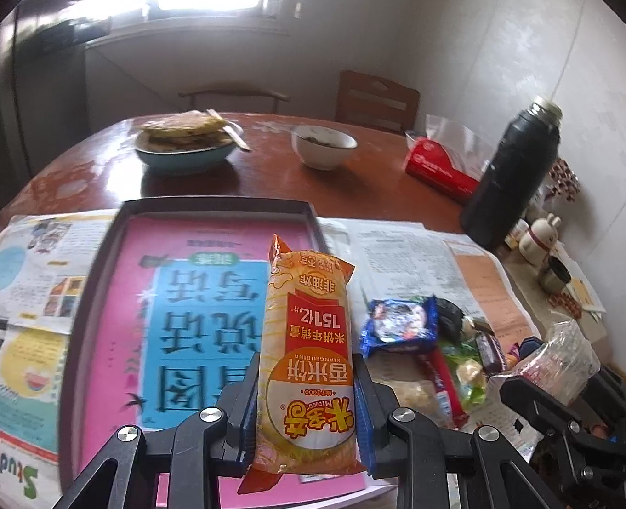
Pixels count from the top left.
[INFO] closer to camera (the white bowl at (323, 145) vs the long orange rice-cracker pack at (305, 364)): the long orange rice-cracker pack
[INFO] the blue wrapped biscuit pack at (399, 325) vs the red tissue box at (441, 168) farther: the red tissue box
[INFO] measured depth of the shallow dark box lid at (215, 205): 31.1 cm
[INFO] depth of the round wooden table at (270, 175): 45.0 cm
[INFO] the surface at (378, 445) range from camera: 6.5 cm
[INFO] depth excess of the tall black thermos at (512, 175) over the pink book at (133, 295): 14.3 cm
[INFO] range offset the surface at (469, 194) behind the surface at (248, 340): 30.7 cm
